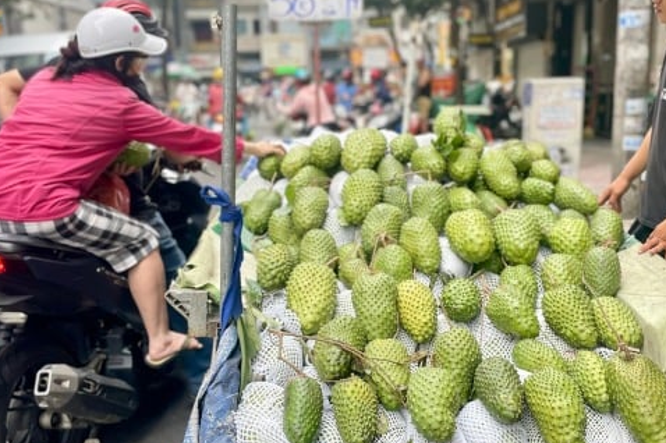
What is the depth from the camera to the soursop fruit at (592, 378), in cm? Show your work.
Edge pixels: (589, 350), (597, 412)
Physical span across the line of sight ≈ 19.0 cm
Apparent span = √((597 - 589)² + (412 - 350)²) = 63 px
Focal length ≈ 730 px
Distance from the camera = focal length · physical span / apparent span = 730 · 19.0 / 63 = 220.2 cm
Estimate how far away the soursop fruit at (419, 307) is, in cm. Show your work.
Edge pixels: (413, 279), (421, 344)
Physical span across the line of sight ≈ 22.5 cm
Apparent span = √((421 - 413)² + (344 - 279)²) = 65 px
Distance from the camera = focal length · physical span / apparent span = 730 · 22.5 / 65 = 252.7 cm
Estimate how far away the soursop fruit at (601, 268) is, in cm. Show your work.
Edge pixels: (601, 245), (601, 296)
Physical span across the line of sight ≈ 18.3 cm
Apparent span = 296 - 245 = 51 px
Distance from the camera = focal length · physical span / apparent span = 730 · 18.3 / 51 = 261.9 cm
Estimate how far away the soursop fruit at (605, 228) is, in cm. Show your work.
Edge pixels: (607, 206), (607, 246)
Physical span across the line of sight ≈ 16.4 cm
Apparent span = 246 - 206 = 40 px
Distance from the camera = focal length · physical span / apparent span = 730 · 16.4 / 40 = 299.3 cm
